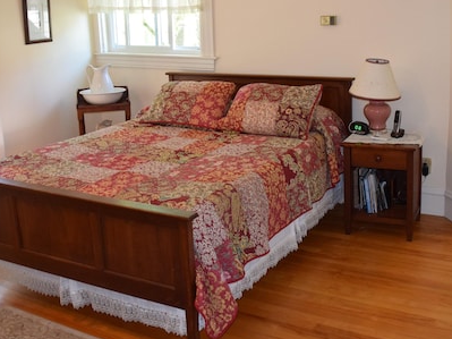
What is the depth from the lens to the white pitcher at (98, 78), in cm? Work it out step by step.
Opposite edges: (103, 64), (103, 92)
Actual size across the line of sight ≈ 23.5 cm
Apparent size = 92 - 64 = 28 px
Focal length ≈ 560 px
Distance = focal length · actual size / apparent size = 560 · 23.5 / 28 = 470.0 cm
